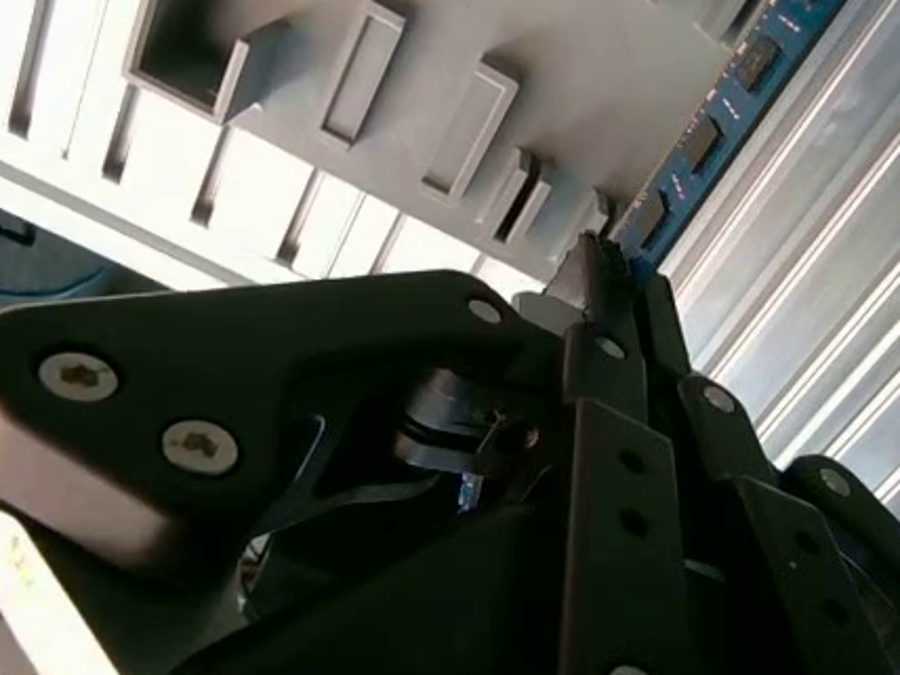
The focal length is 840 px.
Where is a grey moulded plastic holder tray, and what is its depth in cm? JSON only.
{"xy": [213, 78], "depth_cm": 31.4}
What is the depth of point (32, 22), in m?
0.32
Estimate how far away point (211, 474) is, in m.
0.07
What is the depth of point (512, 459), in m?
0.11
